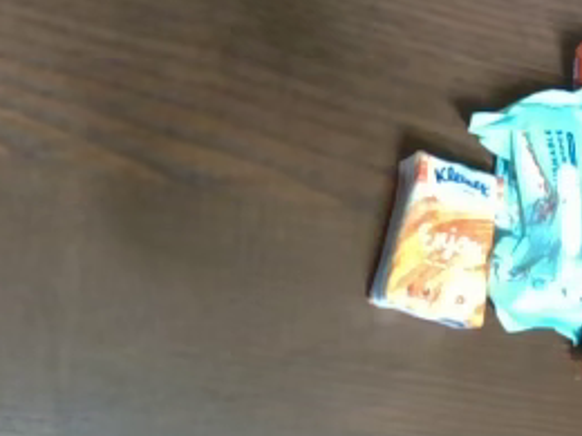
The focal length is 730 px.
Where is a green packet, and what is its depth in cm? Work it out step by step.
Position in the image: (547, 137)
Endpoints: (513, 332), (547, 92)
Size in pixels = sqrt((547 - 513)**2 + (332 - 92)**2) = 242 px
Real size ~ 11.5 cm
Distance = focal length * real size / size in pixels = 730 * 11.5 / 242 = 34.7 cm
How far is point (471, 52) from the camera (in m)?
0.38
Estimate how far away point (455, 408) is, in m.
0.36
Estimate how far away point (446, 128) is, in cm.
37.3
